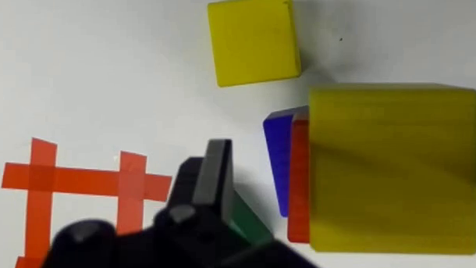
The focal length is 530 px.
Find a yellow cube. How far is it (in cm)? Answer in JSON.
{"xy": [251, 24], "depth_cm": 30.7}
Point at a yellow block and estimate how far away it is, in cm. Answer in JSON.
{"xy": [393, 131], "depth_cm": 15.6}
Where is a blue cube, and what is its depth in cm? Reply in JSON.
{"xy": [279, 119], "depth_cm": 25.9}
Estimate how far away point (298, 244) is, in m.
0.361
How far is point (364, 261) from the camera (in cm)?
36.0
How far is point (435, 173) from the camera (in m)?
0.156
